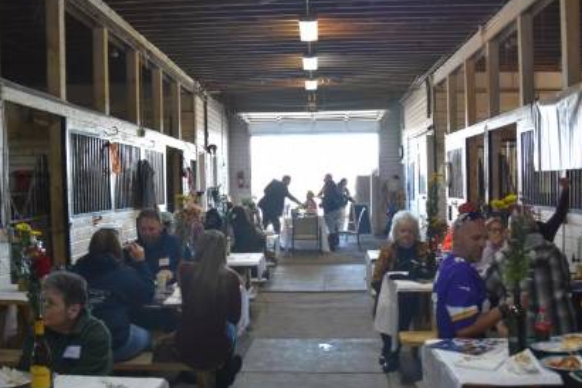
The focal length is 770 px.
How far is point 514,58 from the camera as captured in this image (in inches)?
527

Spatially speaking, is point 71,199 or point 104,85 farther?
point 104,85

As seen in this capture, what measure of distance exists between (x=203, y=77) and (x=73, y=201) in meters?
7.52

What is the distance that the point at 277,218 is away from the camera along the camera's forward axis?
15.9m

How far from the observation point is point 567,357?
346 centimetres

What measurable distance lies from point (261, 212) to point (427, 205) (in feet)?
24.2

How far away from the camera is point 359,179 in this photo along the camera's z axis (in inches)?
836

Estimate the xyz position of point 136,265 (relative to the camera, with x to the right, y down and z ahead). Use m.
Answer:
(-1.23, 0.57, 6.15)

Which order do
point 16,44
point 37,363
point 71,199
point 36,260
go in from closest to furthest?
point 37,363, point 36,260, point 71,199, point 16,44

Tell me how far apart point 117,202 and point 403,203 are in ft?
31.0

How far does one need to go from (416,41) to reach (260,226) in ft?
13.4

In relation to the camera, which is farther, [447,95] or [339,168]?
[339,168]

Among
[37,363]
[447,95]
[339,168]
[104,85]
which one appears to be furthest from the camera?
[339,168]

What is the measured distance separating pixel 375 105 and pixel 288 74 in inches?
203

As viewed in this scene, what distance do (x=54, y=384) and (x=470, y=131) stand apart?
942 centimetres

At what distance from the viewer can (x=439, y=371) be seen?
3.72m

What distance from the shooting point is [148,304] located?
228 inches

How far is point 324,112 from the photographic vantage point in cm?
2277

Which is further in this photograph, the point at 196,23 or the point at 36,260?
the point at 196,23

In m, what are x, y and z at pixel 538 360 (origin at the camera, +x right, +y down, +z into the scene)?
(1.12, 0.75, 3.48)

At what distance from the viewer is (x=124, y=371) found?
5449 mm

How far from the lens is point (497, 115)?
1019 centimetres

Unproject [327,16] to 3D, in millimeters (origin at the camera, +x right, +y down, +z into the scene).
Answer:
(451, -2215, 9756)
